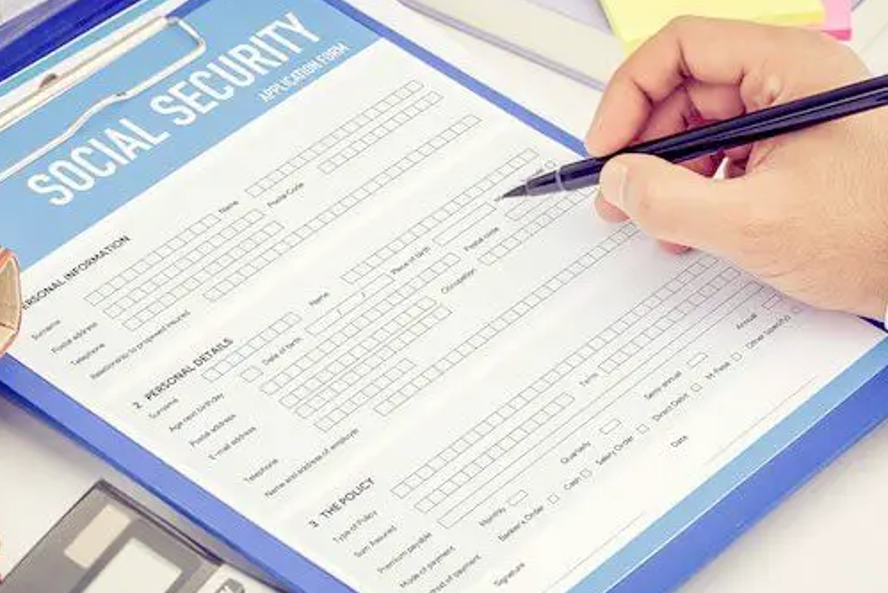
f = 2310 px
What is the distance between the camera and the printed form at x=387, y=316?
75.0 cm.
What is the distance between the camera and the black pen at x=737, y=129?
74.5 cm.
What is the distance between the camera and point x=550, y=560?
70.0 cm.
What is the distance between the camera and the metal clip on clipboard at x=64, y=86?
81.0 cm.
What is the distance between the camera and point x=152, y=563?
69.9 cm.
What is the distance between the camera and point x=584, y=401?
73.1 cm.
